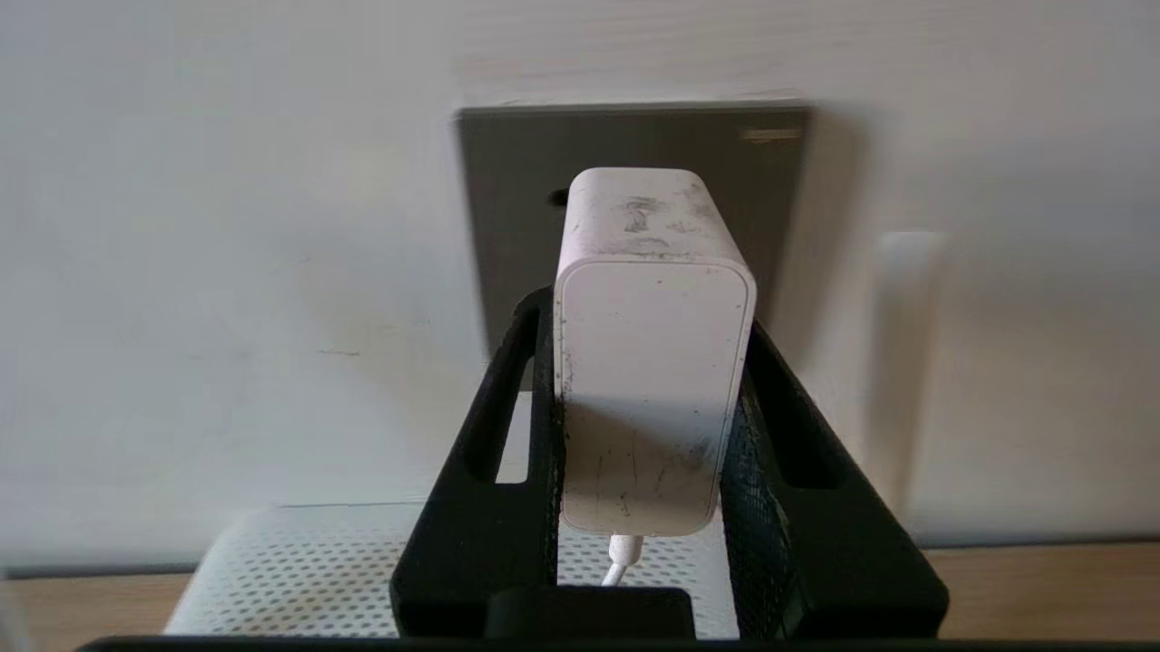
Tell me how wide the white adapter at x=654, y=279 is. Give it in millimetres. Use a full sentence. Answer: The white adapter at x=654, y=279 is roughly 30 millimetres across.
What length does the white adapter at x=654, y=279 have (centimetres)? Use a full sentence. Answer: The estimated length of the white adapter at x=654, y=279 is 7.2 centimetres.
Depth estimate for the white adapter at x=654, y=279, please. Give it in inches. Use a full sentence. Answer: From where the picture was taken, the white adapter at x=654, y=279 is about 3.4 inches away.
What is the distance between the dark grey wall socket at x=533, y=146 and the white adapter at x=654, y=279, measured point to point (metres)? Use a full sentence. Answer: As the crow flies, the dark grey wall socket at x=533, y=146 to the white adapter at x=654, y=279 is 0.085 metres.
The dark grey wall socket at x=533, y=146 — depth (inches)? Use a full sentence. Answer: Measured from the camera, the dark grey wall socket at x=533, y=146 is 6.2 inches away.
